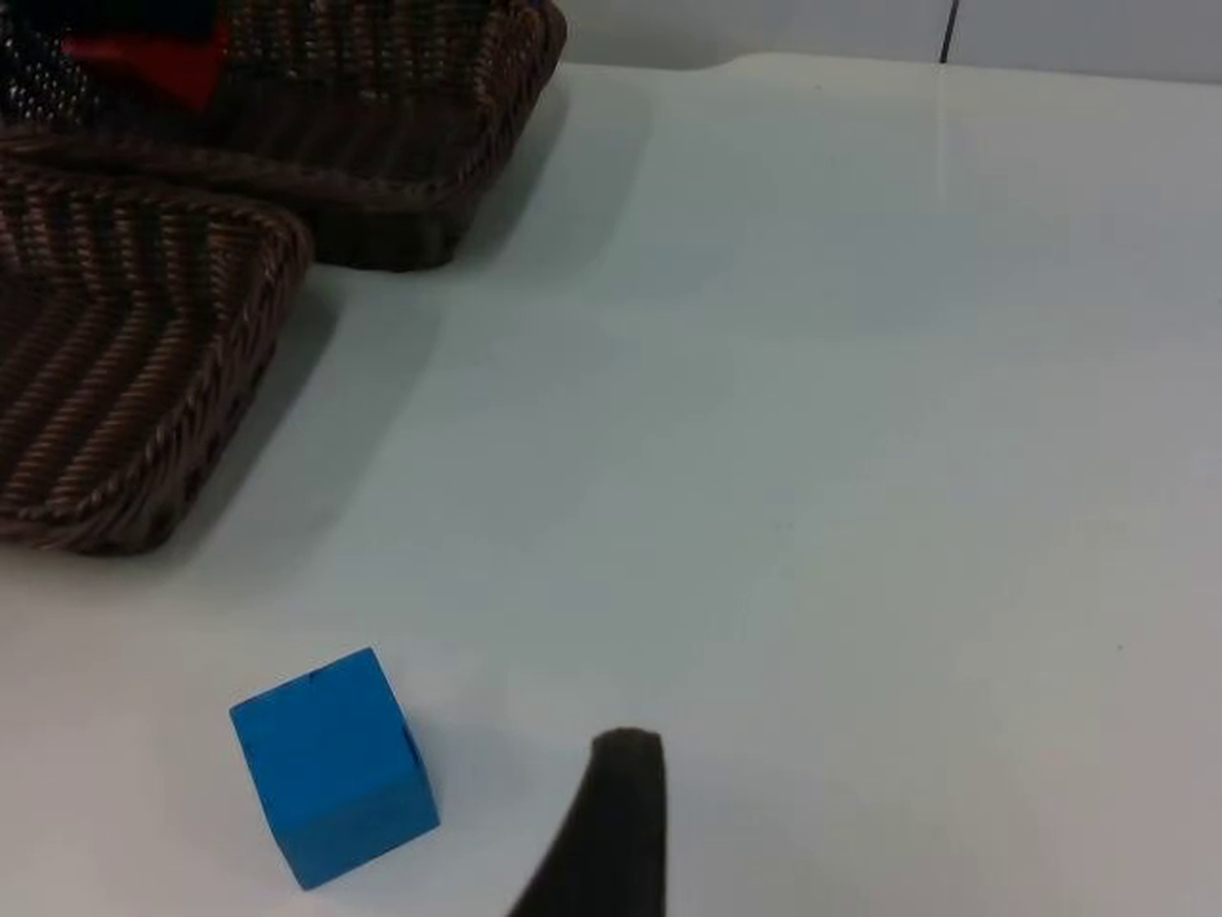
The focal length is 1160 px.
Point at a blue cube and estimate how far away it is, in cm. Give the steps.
Position in the image: (335, 767)
Endpoints: (296, 679), (373, 856)
Apparent size = sqrt((373 - 296)^2 + (856 - 679)^2) = 193 px
Actual size ≈ 6.5 cm
Distance = focal length * actual size / apparent size = 1160 * 6.5 / 193 = 39.1 cm
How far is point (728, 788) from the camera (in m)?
0.413
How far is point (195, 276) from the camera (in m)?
0.542
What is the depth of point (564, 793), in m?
0.412
